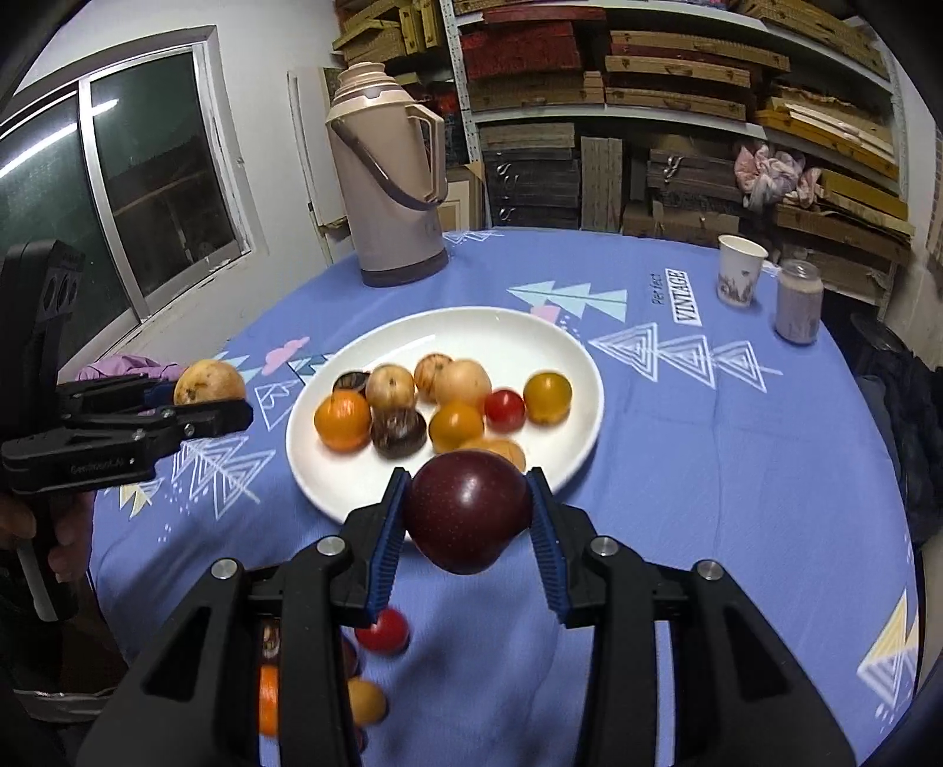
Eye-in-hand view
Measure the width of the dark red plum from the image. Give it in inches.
1.5 in
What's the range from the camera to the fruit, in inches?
6.0 in
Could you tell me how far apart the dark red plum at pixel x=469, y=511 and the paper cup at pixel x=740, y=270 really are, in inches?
18.5 in
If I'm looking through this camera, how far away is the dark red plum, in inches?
3.7 in
